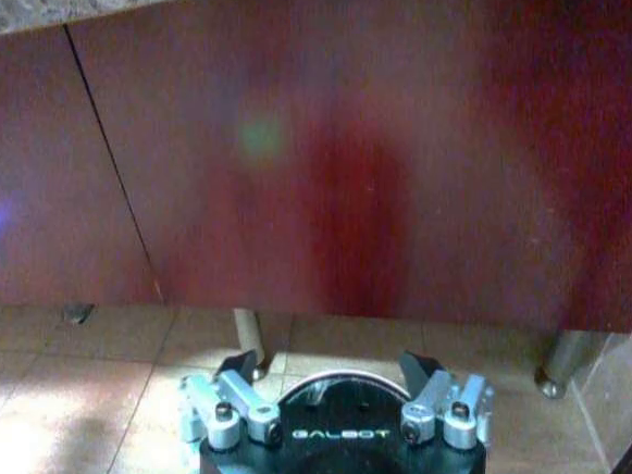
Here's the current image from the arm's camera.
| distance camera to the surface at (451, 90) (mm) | 417 |
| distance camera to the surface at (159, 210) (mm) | 541 |
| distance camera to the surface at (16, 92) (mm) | 472 |
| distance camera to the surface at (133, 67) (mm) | 438 |
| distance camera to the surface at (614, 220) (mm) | 476 |
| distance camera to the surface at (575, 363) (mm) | 685 |
